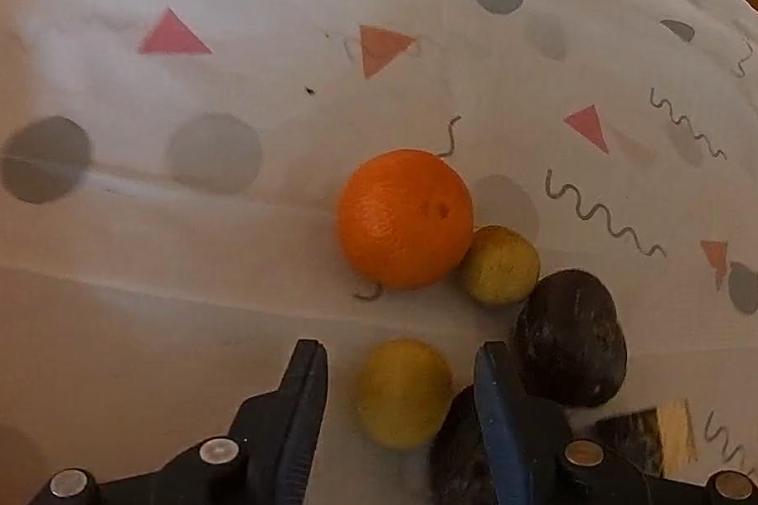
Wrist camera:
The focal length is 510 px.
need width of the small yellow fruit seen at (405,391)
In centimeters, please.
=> 2.5 centimetres.
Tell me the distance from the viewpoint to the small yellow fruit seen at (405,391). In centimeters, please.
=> 12.1 centimetres.
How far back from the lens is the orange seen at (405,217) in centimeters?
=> 13.1 centimetres.
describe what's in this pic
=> A black two-fingered gripper reaches over some fruit, including an orange, two small yellow ones and dark-skinned ones, on a pale cloth printed with shapes and squiggles.
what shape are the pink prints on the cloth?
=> triangles
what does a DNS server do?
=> It translates domain names into IP addresses.
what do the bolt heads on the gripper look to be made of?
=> They look like metal.
